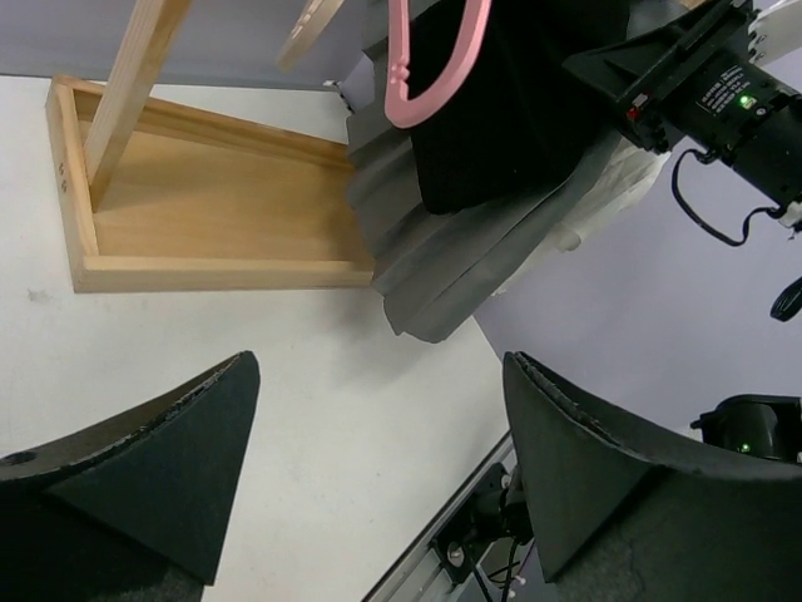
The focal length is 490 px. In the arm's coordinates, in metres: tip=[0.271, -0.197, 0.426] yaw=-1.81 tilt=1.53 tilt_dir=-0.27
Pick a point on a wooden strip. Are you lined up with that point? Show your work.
Wooden strip: pixel (154, 21)
Spot straight below the gripper: (77, 547)
Offset right in the picture ≈ -0.117 m, ignoring height (the point only appears right of the landing spot because of the viewpoint)
Offset up in the picture ≈ 0.307 m
Picture right, in the arm's axes = (cos(yaw), sin(yaw)) = (cos(-1.81), sin(-1.81)) = (-0.237, -0.972)
Picture up, in the arm's axes = (-sin(yaw), cos(yaw)) = (0.972, -0.237)
Move = offset right · picture right + offset up · picture up = -0.117 · (-0.237, -0.972) + 0.307 · (0.972, -0.237) = (0.326, 0.041) m
New position = tip + move = (0.271, -0.197) + (0.326, 0.041) = (0.597, -0.156) m
Distance to move = √(0.326² + 0.041²) = 0.329 m
Lined up (within 0.02 m)? 0.329 ≥ 0.02, so no
